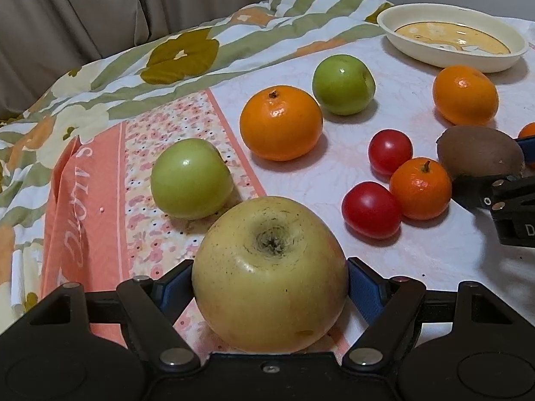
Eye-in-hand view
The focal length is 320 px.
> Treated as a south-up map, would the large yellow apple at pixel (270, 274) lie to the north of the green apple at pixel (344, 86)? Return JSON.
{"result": "yes"}
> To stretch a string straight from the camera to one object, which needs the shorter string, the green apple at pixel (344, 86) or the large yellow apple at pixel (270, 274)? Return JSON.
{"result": "the large yellow apple"}
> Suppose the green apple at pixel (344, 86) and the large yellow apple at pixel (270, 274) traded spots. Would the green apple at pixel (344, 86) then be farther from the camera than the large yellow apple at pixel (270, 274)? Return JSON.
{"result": "no"}
